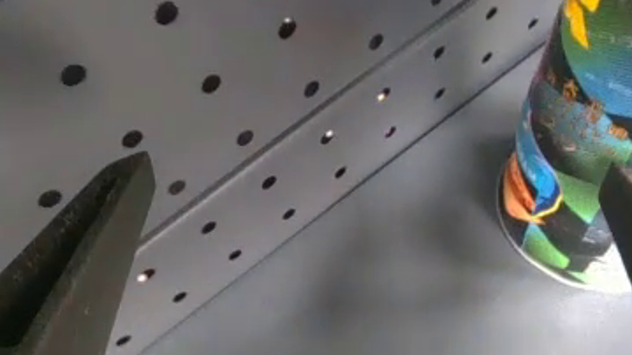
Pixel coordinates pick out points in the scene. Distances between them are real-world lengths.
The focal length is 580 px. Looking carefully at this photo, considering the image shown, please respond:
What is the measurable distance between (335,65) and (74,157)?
0.260ft

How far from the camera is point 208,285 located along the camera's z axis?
8.20 inches

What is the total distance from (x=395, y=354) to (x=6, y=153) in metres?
0.131

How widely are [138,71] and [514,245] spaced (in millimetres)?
138

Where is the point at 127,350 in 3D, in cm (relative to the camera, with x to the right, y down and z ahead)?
(-6.7, 6.2, 20.3)

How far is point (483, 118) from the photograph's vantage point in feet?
0.769

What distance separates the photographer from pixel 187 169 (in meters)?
0.167

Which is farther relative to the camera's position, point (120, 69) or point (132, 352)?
point (132, 352)

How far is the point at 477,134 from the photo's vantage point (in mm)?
231

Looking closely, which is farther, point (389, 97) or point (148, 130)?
point (389, 97)

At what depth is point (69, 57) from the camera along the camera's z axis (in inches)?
4.92

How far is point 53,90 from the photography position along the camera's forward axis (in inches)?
5.03

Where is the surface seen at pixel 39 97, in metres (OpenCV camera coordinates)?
(-0.060, -0.017, 0.127)

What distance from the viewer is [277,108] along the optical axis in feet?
0.570

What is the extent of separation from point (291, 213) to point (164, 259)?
0.050 metres

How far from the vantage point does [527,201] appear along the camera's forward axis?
0.181m

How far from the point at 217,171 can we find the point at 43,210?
0.050 meters

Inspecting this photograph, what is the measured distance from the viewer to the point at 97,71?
13.1 centimetres

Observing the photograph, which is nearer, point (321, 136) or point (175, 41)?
point (175, 41)

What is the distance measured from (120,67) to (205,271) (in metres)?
0.091

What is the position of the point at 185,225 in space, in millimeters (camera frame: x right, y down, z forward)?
(-41, 15, 182)
